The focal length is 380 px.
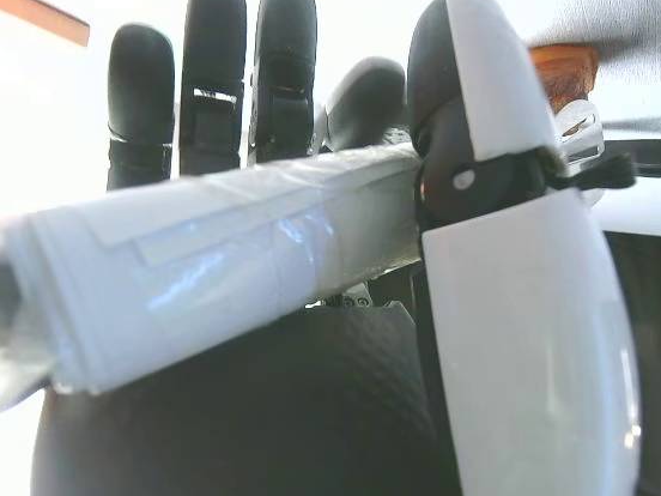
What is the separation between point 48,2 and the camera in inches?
8.50

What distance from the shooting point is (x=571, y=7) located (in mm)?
138

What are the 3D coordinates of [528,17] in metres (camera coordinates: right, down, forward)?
(0.080, -0.093, 0.149)

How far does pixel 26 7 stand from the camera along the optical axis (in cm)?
20.9

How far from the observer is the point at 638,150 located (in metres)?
0.208

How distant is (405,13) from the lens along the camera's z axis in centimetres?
16.6

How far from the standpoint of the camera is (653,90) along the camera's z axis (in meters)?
0.175

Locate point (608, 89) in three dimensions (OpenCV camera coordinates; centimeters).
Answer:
(14.2, -8.1, 18.5)

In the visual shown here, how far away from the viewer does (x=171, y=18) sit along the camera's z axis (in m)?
0.214

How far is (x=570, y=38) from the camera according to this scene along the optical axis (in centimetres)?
15.6

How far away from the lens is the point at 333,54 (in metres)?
0.215

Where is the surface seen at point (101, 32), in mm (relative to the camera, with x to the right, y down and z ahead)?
(-146, -137, 243)
